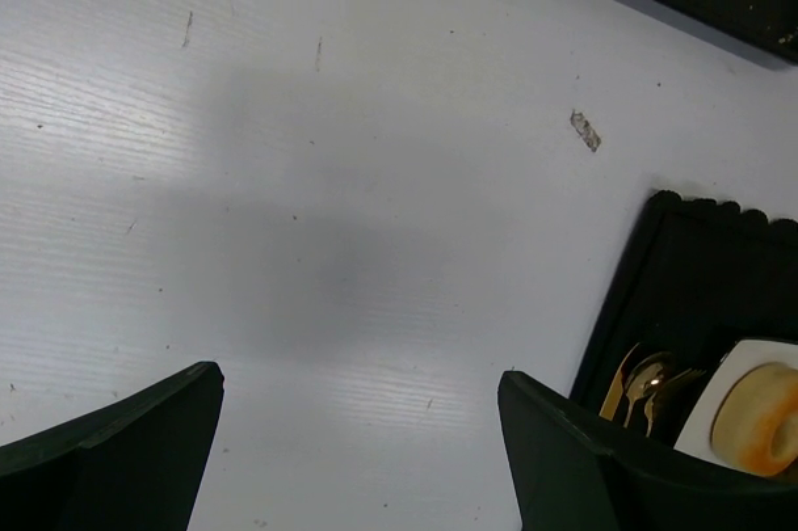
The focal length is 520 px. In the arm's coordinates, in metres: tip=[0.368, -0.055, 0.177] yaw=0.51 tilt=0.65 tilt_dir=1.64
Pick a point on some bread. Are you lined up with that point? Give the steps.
Bread: at (755, 426)
Spot straight below the gripper: (282, 266)
Gap right in the image ≈ 0.358 m
Gap up in the image ≈ -0.139 m
Image right, in the arm's axes = (cos(yaw), sin(yaw)) = (cos(0.51), sin(0.51)) = (0.873, 0.488)
Image up, in the arm's axes = (-sin(yaw), cos(yaw)) = (-0.488, 0.873)
Move = gap right · image right + gap up · image up = 0.358 · (0.873, 0.488) + (-0.139) · (-0.488, 0.873) = (0.380, 0.053) m
Goal = tip + move = (0.368, -0.055) + (0.380, 0.053) = (0.748, -0.002) m
Distance to move = √(0.380² + 0.053²) = 0.384 m
Lined up (within 0.02 m)? 0.384 ≥ 0.02, so no
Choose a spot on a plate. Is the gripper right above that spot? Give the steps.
Plate: at (752, 353)
Spot straight below the gripper: (282, 266)
Gap right in the image ≈ 0.364 m
Gap up in the image ≈ -0.085 m
Image right, in the arm's axes = (cos(yaw), sin(yaw)) = (cos(0.51), sin(0.51)) = (0.873, 0.488)
Image up, in the arm's axes = (-sin(yaw), cos(yaw)) = (-0.488, 0.873)
Move = gap right · image right + gap up · image up = 0.364 · (0.873, 0.488) + (-0.085) · (-0.488, 0.873) = (0.359, 0.103) m
Goal = tip + move = (0.368, -0.055) + (0.359, 0.103) = (0.727, 0.048) m
Distance to move = √(0.359² + 0.103²) = 0.373 m
Lined up (within 0.02 m)? 0.373 ≥ 0.02, so no
